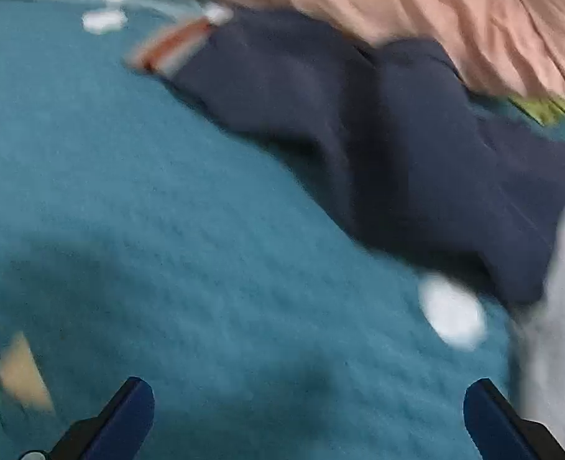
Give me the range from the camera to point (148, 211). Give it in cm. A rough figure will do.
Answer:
18
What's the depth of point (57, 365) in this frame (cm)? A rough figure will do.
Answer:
13
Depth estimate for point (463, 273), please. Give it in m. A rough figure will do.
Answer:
0.20
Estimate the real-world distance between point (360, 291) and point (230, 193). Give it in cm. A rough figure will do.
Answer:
8
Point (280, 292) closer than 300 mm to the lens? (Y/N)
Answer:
Y.
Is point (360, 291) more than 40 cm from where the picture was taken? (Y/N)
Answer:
N.
